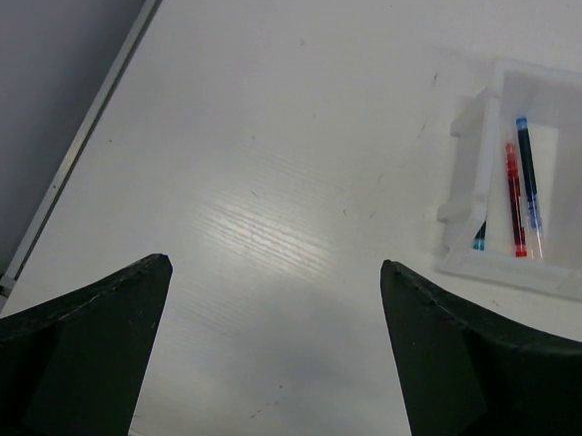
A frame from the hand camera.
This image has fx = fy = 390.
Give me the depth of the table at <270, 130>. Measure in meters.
It's roughly 0.390 m from the lens.
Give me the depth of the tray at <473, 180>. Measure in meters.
It's roughly 0.317 m from the lens.
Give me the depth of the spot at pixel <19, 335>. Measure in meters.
It's roughly 0.072 m from the lens.
